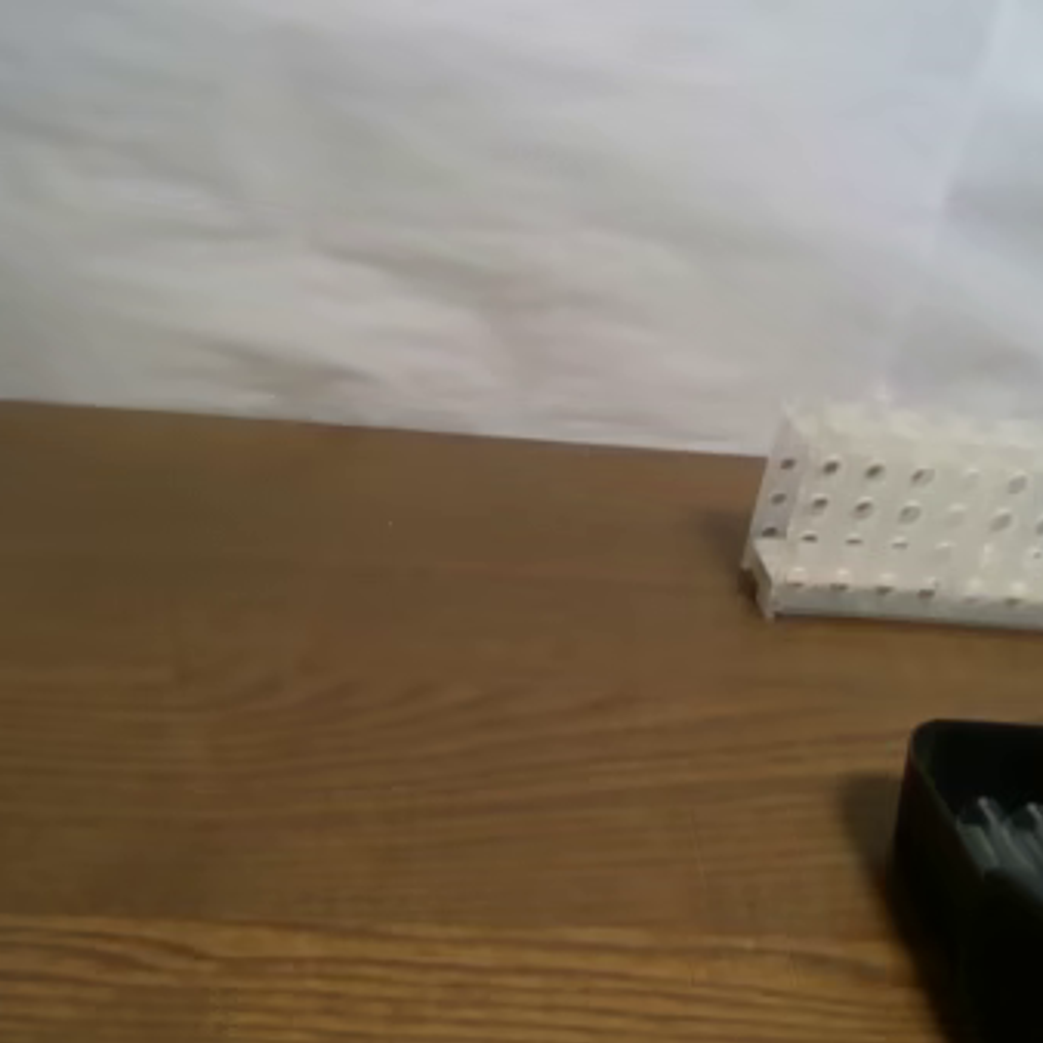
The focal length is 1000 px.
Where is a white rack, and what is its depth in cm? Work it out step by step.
Position in the image: (933, 519)
Opposite edges: (956, 621), (969, 421)
Span in the image = √((969 − 956)² + (621 − 421)²) = 200 px
Physical span ≈ 9.8 cm
Distance = focal length × physical span / span in the image = 1000 × 9.8 / 200 = 49.0 cm
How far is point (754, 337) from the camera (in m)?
0.61
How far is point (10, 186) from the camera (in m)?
0.56
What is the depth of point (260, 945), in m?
0.29
